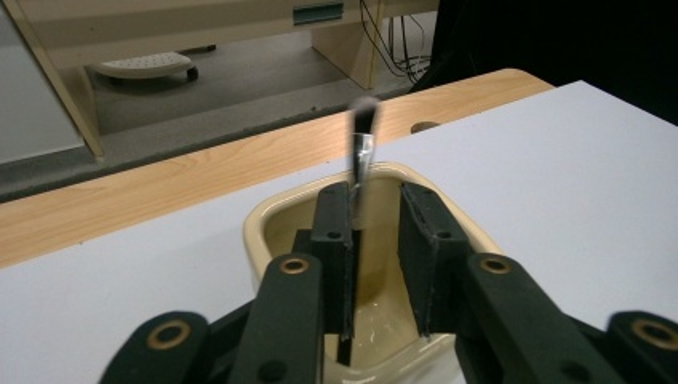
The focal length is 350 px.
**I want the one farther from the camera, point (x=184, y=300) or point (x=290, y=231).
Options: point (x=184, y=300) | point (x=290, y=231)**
point (x=184, y=300)

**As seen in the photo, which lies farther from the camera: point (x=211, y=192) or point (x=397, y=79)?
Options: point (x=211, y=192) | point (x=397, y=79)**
point (x=397, y=79)

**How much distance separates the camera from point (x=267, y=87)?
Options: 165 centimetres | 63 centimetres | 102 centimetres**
165 centimetres

